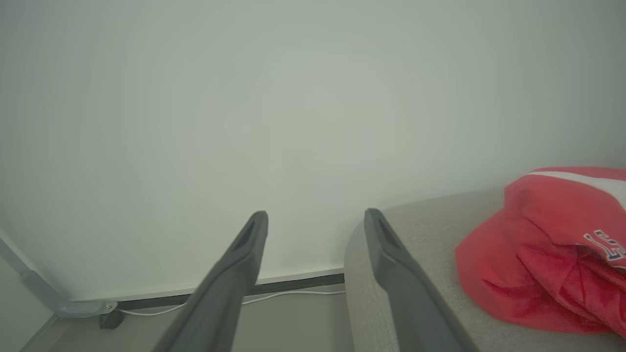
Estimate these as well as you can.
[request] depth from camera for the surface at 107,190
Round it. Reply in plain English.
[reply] Measured from the camera, the surface at 107,190 is 0.59 meters away.
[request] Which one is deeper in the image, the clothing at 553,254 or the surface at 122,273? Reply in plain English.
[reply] Comparing the surface at 122,273 with the clothing at 553,254, the object at greater depth is the surface at 122,273.
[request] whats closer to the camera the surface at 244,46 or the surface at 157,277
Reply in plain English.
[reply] Between the surface at 244,46 and the surface at 157,277, the one that comes first in depth is the surface at 244,46.
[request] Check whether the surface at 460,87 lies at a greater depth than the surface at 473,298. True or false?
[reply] True.
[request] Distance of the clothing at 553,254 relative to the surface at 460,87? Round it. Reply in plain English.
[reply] The 3D distance between the surface at 460,87 and the clothing at 553,254 comes to 0.42 meters.
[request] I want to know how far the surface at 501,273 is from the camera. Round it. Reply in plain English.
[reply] The estimated depth of the surface at 501,273 from the camera is 0.21 meters.
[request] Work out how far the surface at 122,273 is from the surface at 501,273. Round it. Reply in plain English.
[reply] The surface at 122,273 and the surface at 501,273 sit about 0.94 meters from each other.
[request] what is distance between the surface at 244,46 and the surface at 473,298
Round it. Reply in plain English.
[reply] Going straight from the surface at 244,46 to the surface at 473,298 covers 0.52 meters.
